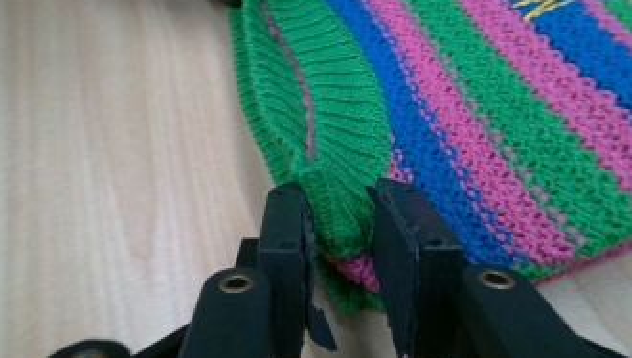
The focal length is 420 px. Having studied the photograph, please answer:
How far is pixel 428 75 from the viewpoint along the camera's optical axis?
0.130 m

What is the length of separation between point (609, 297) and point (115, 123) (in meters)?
0.161

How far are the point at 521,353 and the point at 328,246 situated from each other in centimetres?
4.7

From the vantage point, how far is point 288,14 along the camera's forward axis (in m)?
0.161

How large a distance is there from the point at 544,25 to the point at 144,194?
0.138 m

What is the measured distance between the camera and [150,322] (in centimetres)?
11.0

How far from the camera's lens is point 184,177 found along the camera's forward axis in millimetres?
133

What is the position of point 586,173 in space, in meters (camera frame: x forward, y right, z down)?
(0.098, 0.063, -0.001)

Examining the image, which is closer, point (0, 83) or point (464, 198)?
point (464, 198)

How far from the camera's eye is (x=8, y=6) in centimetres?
18.6

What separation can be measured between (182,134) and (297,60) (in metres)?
0.047

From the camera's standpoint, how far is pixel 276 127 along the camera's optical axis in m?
0.114

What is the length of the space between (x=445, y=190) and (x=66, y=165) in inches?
4.78

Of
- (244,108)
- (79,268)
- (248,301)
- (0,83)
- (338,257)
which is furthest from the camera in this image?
(0,83)

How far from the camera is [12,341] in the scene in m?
0.109

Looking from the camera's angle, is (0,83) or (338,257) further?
(0,83)

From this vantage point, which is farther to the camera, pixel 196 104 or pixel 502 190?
pixel 196 104

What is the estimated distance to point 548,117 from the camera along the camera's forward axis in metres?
0.111

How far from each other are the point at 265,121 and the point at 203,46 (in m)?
0.066

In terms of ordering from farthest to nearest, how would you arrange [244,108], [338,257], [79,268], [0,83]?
1. [0,83]
2. [244,108]
3. [79,268]
4. [338,257]

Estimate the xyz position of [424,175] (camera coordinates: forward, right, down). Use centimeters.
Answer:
(10.4, 2.7, -0.1)

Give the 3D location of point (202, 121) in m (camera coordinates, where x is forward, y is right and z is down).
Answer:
(0.144, -0.040, -0.020)

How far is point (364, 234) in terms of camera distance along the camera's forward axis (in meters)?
0.094
